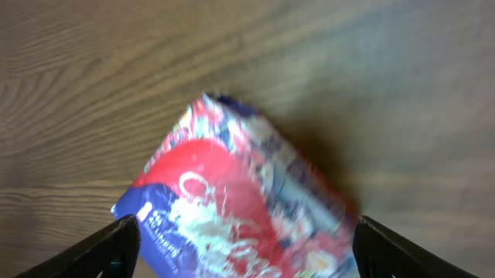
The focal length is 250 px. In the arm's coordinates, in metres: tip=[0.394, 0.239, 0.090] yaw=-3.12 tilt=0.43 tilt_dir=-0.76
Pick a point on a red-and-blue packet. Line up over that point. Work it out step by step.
Red-and-blue packet: pixel (243, 215)
Going straight down, the gripper lands at: (269, 193)
Offset right in the image ~ -0.014 m
Offset up in the image ~ -0.014 m
Image right, in the arm's axes = (cos(yaw), sin(yaw)) = (cos(-3.12), sin(-3.12)) = (-1.000, -0.022)
Image up, in the arm's axes = (-sin(yaw), cos(yaw)) = (0.022, -1.000)
Move = offset right * image right + offset up * image up = -0.014 * (-1.000, -0.022) + (-0.014) * (0.022, -1.000) = (0.014, 0.014) m
Target = tip + move = (0.394, 0.239) + (0.014, 0.014) = (0.408, 0.253) m
Distance to move = sqrt(0.014**2 + 0.014**2) = 0.01980 m
Already lined up (within 0.02 m)? 0.01980 < 0.02, so yes
